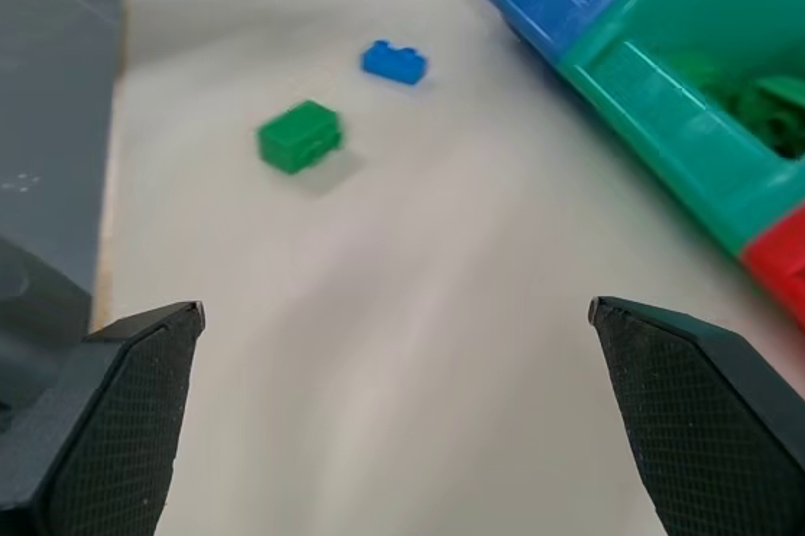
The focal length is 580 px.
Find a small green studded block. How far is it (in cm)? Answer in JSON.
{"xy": [299, 136], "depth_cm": 22.9}
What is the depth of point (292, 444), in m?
0.16
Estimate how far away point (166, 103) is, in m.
0.27
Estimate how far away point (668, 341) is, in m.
0.08
